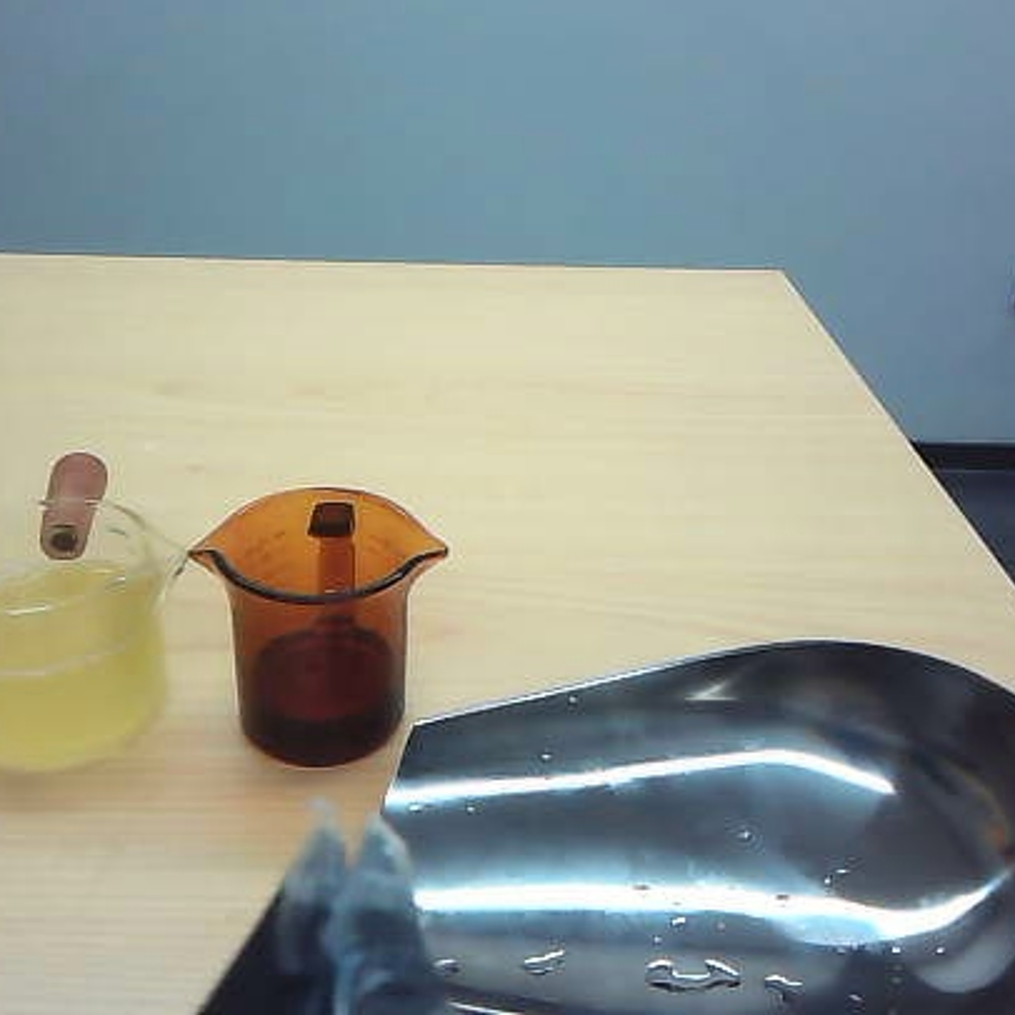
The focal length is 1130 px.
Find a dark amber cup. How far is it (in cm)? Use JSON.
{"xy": [321, 563], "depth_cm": 34.2}
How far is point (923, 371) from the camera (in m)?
2.083
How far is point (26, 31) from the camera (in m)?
1.719
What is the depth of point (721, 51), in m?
1.794
